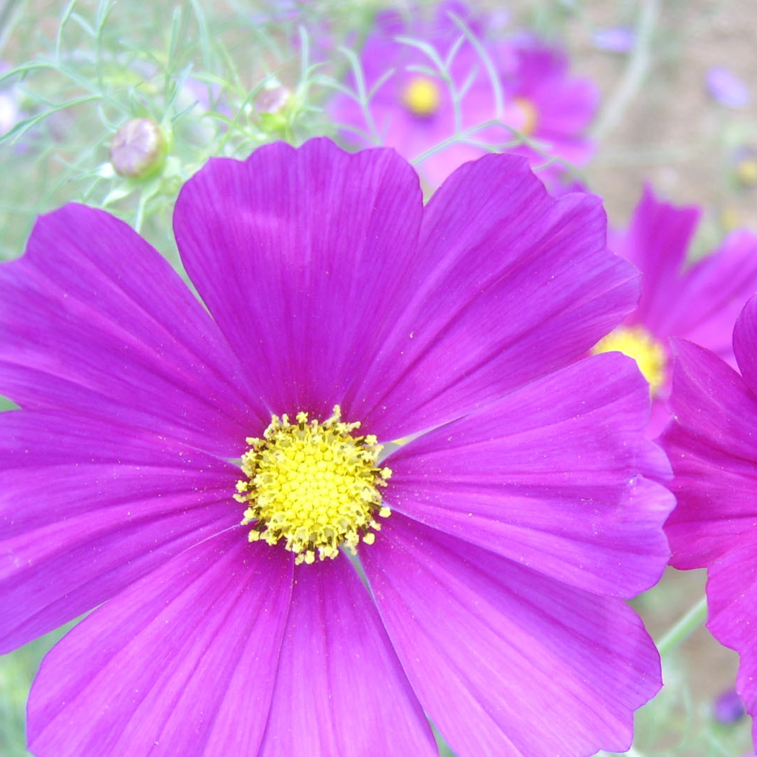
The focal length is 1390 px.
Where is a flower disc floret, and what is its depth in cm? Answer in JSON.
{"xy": [313, 486], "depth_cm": 14.7}
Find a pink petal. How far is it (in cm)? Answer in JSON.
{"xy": [344, 746], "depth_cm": 14.2}
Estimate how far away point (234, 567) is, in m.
0.149
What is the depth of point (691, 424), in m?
0.134
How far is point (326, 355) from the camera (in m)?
0.143
